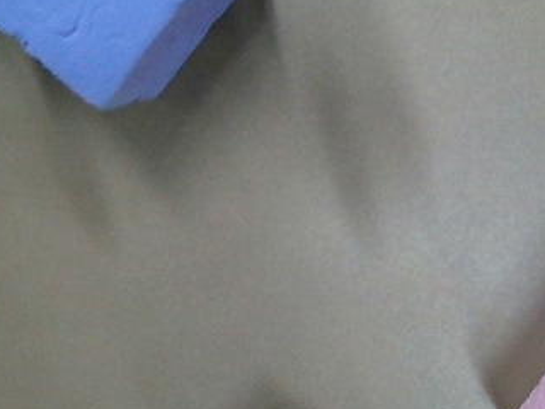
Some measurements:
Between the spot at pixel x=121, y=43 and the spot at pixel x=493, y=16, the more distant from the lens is the spot at pixel x=493, y=16.
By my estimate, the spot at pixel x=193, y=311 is 10 in from the camera.
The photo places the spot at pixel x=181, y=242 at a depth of 10 in.
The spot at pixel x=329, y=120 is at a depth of 9 in.
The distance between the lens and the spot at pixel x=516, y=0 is 8 in.
